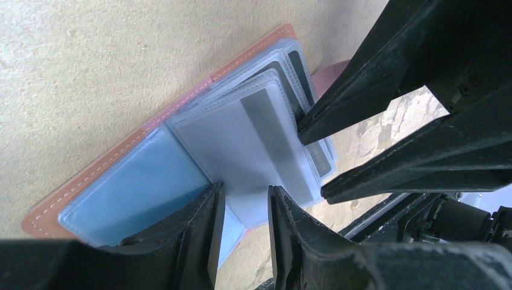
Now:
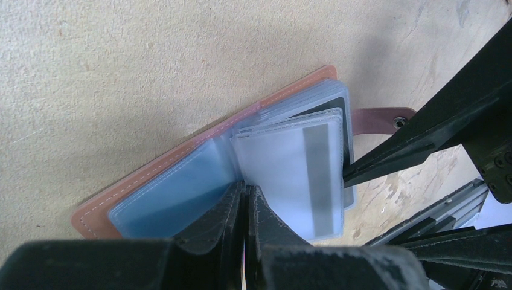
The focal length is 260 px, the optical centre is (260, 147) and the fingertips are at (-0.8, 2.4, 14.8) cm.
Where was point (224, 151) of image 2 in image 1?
[178, 137]
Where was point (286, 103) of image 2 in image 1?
[236, 72]
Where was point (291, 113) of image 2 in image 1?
[234, 83]
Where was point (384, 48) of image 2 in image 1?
[349, 4]
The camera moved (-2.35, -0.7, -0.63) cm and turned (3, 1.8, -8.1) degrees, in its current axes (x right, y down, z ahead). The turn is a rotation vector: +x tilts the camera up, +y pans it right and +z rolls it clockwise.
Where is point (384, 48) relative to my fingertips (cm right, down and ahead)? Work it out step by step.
In image 1: (349, 4)
Lens distortion: small
Without the rotation = (349, 4) rotated by (-3, -1.8, 8.1) degrees = (355, 35)
Parallax in x = 355 - 384 = -29 px
Pixels from centre = 355 - 260 = 95 px
Depth = (focal length * move right - pixels from centre * move ahead) / parallax = (260 * (-2.35) - 95 * (-0.63)) / (-29) = (-611 - (-59.85)) / (-29) = -551.15 / (-29) = 19.0 cm
Right of the camera ~ 9.2 cm
Down from the camera ~ -7.3 cm
From the fingertips = (right, down, depth) - fingertips = (9.2, -7.3, 19.0) - (-0.8, 2.4, 14.8) = (10.0, -9.7, 4.2) cm
Between the fingers? no
